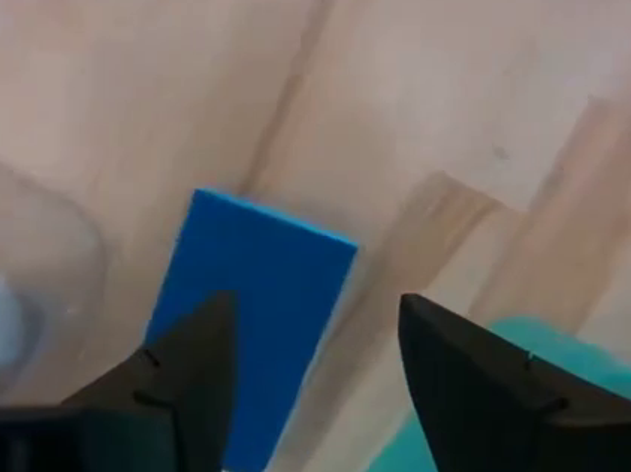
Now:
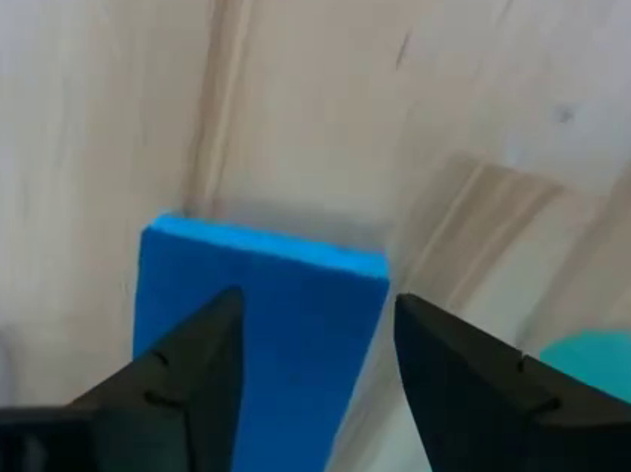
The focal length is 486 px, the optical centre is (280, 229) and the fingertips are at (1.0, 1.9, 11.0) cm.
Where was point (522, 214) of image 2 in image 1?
[472, 219]
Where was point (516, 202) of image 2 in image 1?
[468, 210]
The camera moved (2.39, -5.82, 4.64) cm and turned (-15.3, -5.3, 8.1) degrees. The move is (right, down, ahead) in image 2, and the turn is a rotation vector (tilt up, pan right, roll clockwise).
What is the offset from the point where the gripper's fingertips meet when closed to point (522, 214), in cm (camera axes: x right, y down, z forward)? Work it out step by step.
Match in image 1: (472, 219)
Lens distortion: small
Without the rotation = (472, 219) rotated by (15.3, 5.3, -8.1) degrees = (524, 48)
Parallax in y = 48 − 214 = -166 px
Pixels from centre = 48 − 229 = -181 px
Depth = (focal length × move down − pixels from centre × move ahead) / parallax = (486 × (-5.82) − (-181) × 4.64) / (-166) = (-2828.52 − (-839.84)) / (-166) = -1988.68 / (-166) = 12.0 cm
Right of the camera = (x − centre x) × depth / focal length = (522 − 280) × 12.0 / 486 = 6.0 cm
Down from the camera = (y − centre y) × depth / focal length = (214 − 229) × 12.0 / 486 = -0.4 cm
Offset = (right, down, depth) − fingertips = (6.0, -0.4, 12.0) − (1.0, 1.9, 11.0) = (5.0, -2.3, 1.0) cm
Between the fingers? no
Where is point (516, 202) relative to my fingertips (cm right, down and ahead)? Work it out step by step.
Match in image 1: (468, 210)
Lens distortion: small
Without the rotation = (468, 210) rotated by (15.3, 5.3, -8.1) degrees = (520, 39)
Parallax in y = 39 − 202 = -163 px
Pixels from centre = 39 − 229 = -190 px
Depth = (focal length × move down − pixels from centre × move ahead) / parallax = (486 × (-5.82) − (-190) × 4.64) / (-163) = (-2828.52 − (-881.6)) / (-163) = -1946.92 / (-163) = 11.9 cm
Right of the camera = (x − centre x) × depth / focal length = (516 − 280) × 11.9 / 486 = 5.8 cm
Down from the camera = (y − centre y) × depth / focal length = (202 − 229) × 11.9 / 486 = -0.7 cm
Offset = (right, down, depth) − fingertips = (5.8, -0.7, 11.9) − (1.0, 1.9, 11.0) = (4.8, -2.6, 0.9) cm
Between the fingers? no
